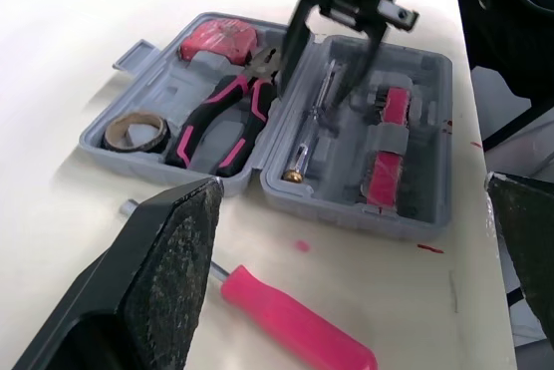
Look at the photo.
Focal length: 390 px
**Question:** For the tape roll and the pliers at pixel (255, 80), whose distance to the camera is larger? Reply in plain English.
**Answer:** That would be the pliers.

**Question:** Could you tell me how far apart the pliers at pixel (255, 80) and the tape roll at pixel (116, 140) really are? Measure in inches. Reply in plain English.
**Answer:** About 4 inches.

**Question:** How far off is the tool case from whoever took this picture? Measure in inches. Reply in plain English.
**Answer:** I'd say 12 inches.

